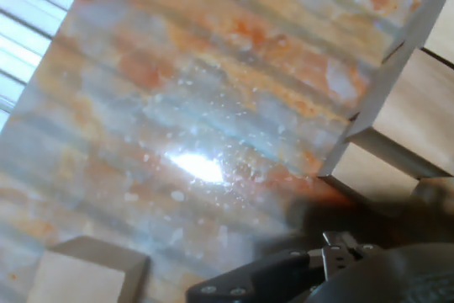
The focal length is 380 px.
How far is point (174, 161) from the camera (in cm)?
33.4
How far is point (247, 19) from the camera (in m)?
0.348
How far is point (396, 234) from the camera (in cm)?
34.6
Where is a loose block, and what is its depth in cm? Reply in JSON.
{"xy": [81, 273], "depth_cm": 26.3}
